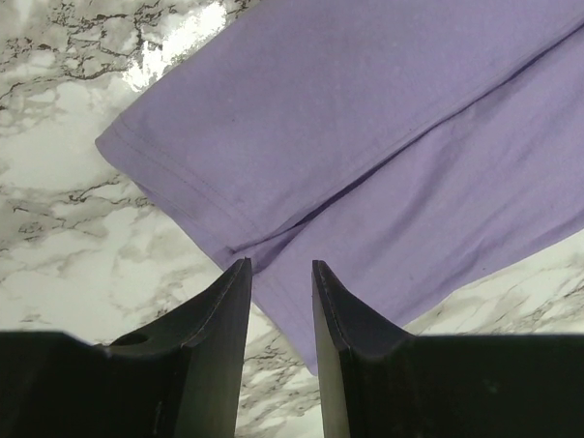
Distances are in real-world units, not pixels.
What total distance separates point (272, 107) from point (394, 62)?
0.225 feet

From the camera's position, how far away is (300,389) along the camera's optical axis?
315 mm

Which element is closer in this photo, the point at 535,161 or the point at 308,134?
the point at 308,134

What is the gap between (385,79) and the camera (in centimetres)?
20.0

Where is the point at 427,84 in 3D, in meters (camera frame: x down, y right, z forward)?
(-0.073, 0.074, 0.203)

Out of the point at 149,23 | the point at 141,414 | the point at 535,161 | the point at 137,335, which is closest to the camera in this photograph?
the point at 141,414

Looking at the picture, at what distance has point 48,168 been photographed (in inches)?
8.22

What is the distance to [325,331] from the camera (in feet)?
0.299

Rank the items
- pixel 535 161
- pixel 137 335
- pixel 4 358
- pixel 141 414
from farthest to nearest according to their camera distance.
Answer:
pixel 535 161 → pixel 137 335 → pixel 141 414 → pixel 4 358

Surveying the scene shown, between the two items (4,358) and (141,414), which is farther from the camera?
(141,414)

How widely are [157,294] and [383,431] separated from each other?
0.234 meters

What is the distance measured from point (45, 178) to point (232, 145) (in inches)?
4.18

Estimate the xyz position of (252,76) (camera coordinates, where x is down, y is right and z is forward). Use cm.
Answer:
(-7.3, -2.0, 19.3)

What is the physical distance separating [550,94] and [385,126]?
0.096 meters

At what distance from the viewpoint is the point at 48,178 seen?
0.212 m

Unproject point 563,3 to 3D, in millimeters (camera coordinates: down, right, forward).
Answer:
(-109, 137, 187)

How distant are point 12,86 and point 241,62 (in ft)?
0.375

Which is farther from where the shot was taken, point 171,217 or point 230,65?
point 171,217

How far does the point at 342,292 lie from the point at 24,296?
0.238 meters

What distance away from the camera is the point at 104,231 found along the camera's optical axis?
23.0cm

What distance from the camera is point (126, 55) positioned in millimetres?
186

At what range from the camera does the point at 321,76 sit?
19.7 cm

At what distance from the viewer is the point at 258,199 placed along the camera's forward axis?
0.224 meters
